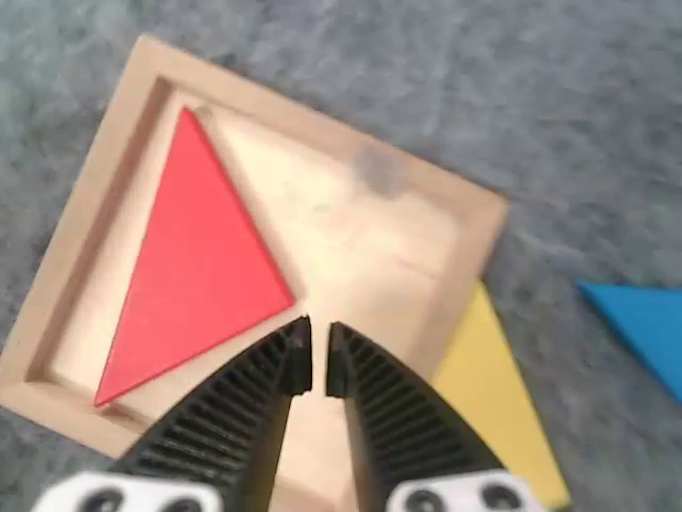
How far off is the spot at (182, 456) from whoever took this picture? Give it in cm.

roughly 10.7 cm

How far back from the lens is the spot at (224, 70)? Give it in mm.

roughly 342 mm

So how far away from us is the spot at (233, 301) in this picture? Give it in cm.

roughly 34.5 cm

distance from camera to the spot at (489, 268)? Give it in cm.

roughly 35.1 cm

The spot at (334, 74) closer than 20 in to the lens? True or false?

true

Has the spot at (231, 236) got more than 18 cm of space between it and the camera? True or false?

true

